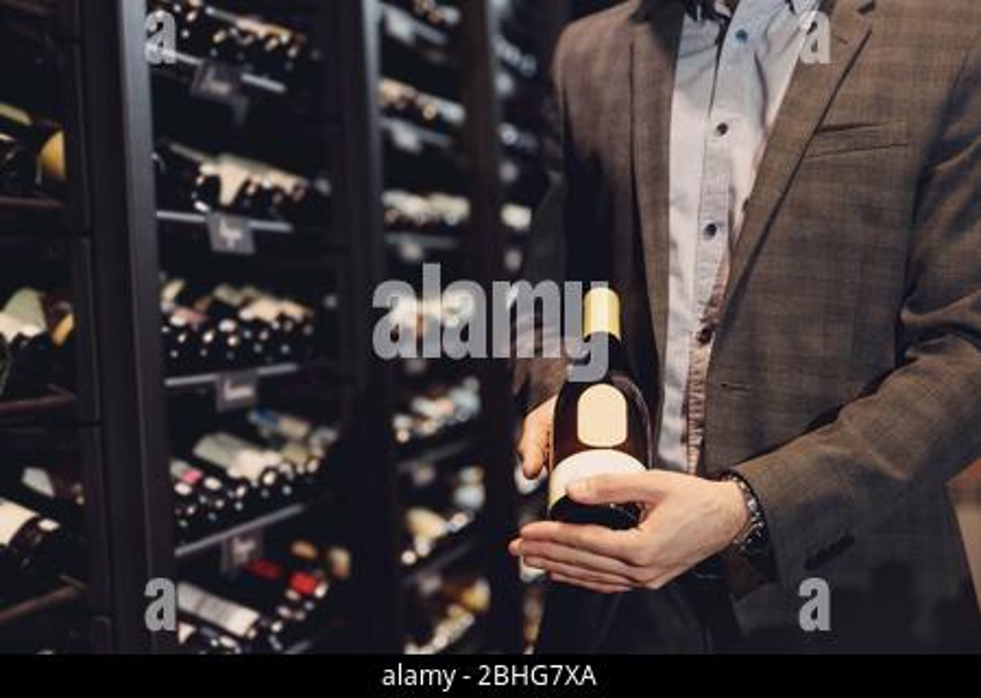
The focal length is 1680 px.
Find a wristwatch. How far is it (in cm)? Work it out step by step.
Location: (755, 526)
Edges: (740, 476), (757, 557)
Size in pixels = √((757 − 740)² + (557 − 476)²) = 83 px
True size ≈ 9.0 cm
Depth = focal length × true size ÷ size in pixels = 1680 × 9.0 ÷ 83 = 182.2 cm
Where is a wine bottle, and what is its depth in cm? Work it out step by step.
Location: (600, 424)
Edges: (591, 522), (609, 291)
Size in pixels = √((609 − 591)² + (522 − 291)²) = 232 px
True size ≈ 28.0 cm
Depth = focal length × true size ÷ size in pixels = 1680 × 28.0 ÷ 232 = 202.8 cm
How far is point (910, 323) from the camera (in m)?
1.888
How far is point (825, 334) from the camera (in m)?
1.942
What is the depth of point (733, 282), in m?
1.942
